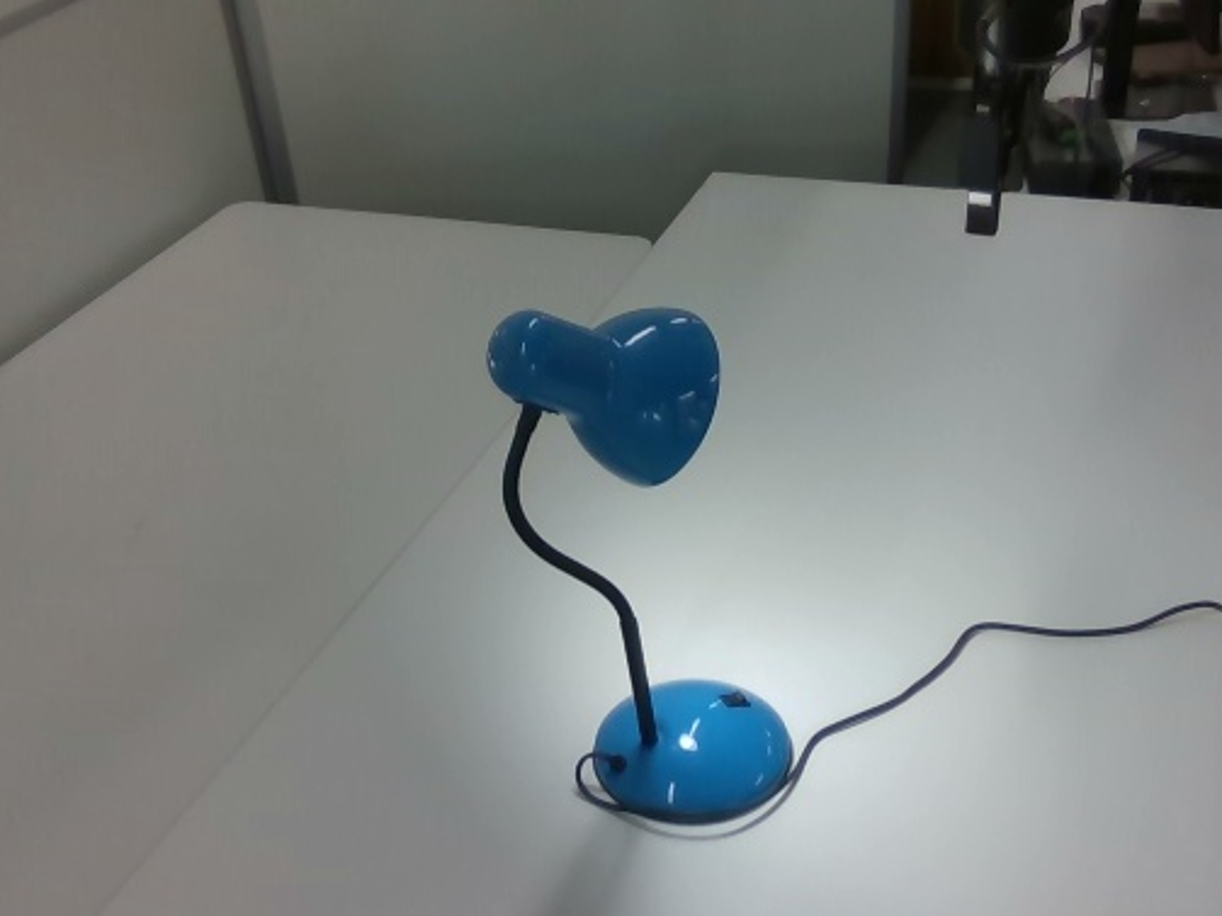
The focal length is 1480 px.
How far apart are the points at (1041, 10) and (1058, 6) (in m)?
0.01
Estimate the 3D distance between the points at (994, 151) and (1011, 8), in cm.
8.8
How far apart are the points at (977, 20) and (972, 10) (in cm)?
0.7
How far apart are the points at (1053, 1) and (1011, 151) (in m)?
0.10
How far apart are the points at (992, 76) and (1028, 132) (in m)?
0.10
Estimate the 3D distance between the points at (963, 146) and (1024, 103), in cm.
5.5
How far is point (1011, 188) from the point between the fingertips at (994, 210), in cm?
3.5
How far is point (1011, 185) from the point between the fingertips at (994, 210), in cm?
3.5
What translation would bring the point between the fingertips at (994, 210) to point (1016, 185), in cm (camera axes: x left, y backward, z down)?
-2.1, -1.8, -2.2
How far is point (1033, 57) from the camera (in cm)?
95.8
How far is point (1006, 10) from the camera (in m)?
0.94
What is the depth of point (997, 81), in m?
0.97
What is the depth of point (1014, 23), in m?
0.94
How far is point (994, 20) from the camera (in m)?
0.95
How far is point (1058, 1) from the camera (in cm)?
93.9
